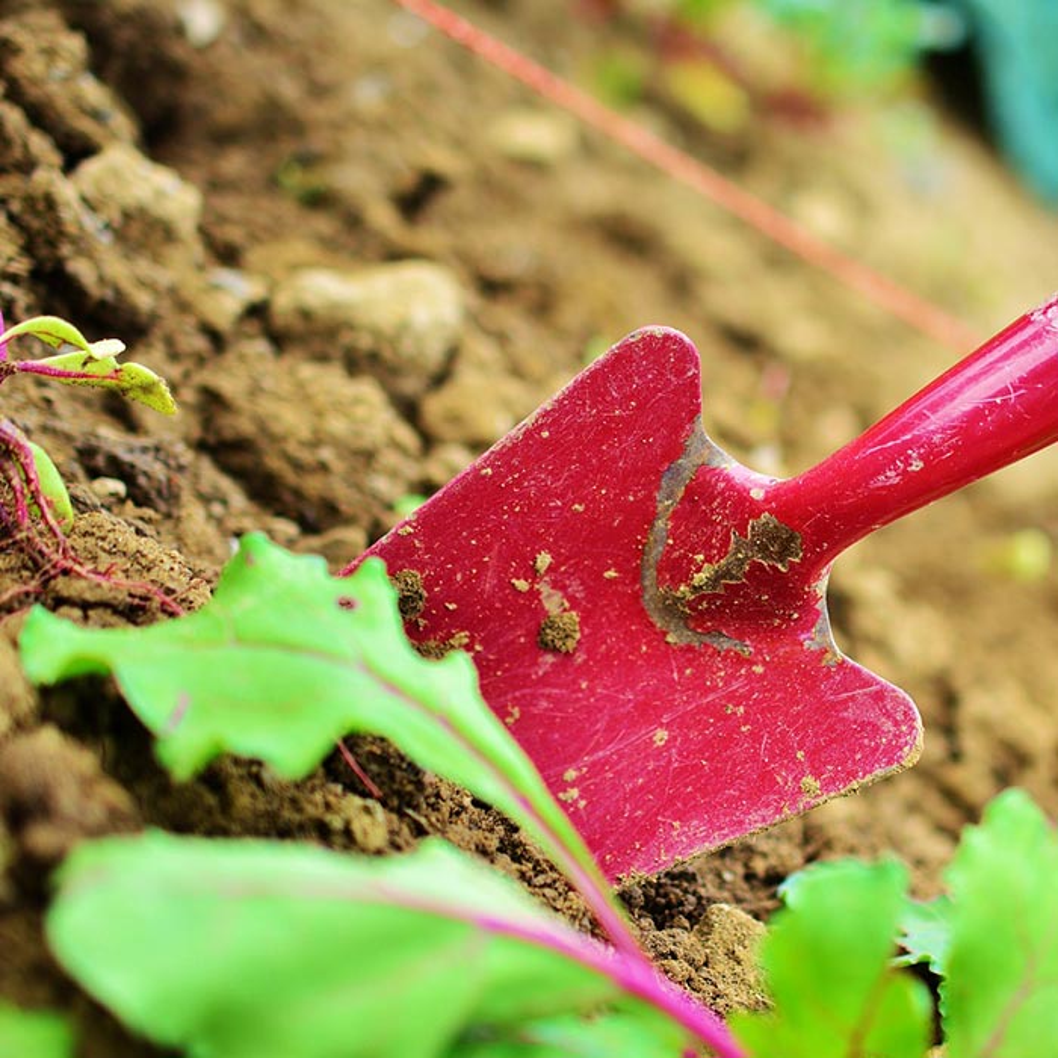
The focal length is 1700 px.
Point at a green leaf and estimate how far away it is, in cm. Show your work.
Position in the image: (303, 683)
Endpoints: (35, 611), (579, 838)
Size in pixels = sqrt((579 - 35)^2 + (838 - 611)^2) = 589 px
Actual size: about 8.3 cm
Depth = focal length * actual size / size in pixels = 1700 * 8.3 / 589 = 24.0 cm
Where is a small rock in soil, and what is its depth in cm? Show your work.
Position in the image: (375, 319)
Endpoints: (271, 306), (460, 330)
Size in pixels = sqrt((460 - 271)^2 + (330 - 306)^2) = 191 px
Actual size: about 4.3 cm
Depth = focal length * actual size / size in pixels = 1700 * 4.3 / 191 = 38.3 cm
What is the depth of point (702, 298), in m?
0.493
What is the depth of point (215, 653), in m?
0.239
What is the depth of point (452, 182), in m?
0.456
